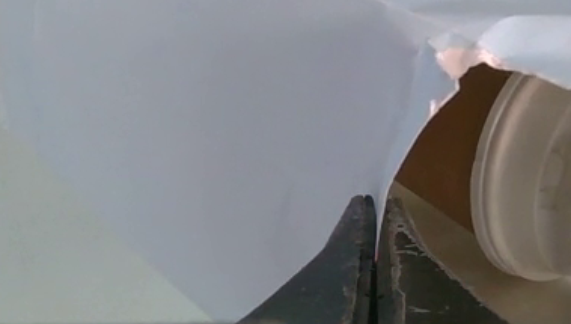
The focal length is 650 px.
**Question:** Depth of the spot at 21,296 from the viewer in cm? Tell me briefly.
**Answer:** 42.5 cm.

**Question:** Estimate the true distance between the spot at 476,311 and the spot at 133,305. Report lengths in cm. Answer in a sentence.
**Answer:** That's roughly 36.5 cm.

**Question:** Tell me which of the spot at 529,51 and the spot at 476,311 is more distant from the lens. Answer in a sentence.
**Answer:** The spot at 529,51 is the farther one.

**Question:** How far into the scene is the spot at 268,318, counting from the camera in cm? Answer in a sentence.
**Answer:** Its depth is about 8.3 cm.

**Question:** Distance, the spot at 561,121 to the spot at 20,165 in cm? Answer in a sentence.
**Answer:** It comes to 35.8 cm.

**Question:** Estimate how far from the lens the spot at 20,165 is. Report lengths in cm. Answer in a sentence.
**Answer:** I'd say 44.8 cm.

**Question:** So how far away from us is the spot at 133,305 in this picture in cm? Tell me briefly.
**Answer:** Maybe 42.1 cm.

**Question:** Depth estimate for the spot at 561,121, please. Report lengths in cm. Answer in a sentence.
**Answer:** It's roughly 20.0 cm from the lens.

